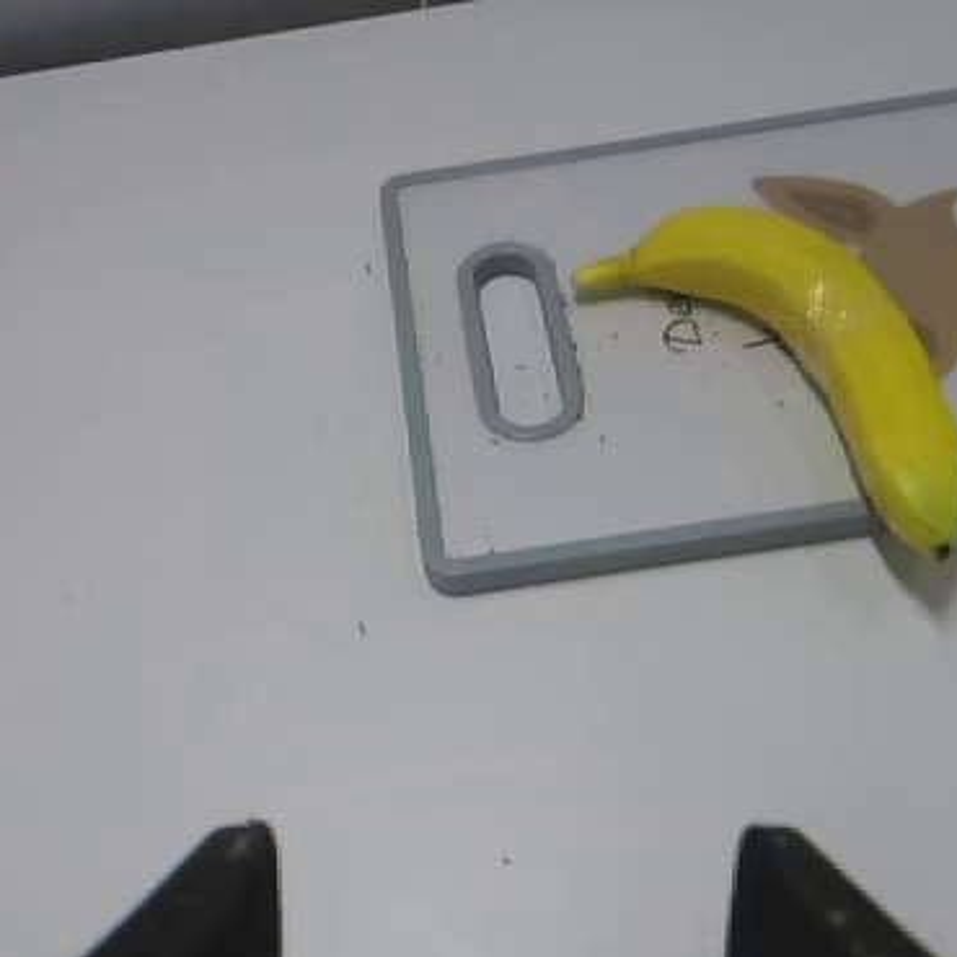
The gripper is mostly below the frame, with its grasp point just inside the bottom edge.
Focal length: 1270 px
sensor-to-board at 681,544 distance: 43.4 cm.
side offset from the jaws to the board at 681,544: 6.4 cm right.
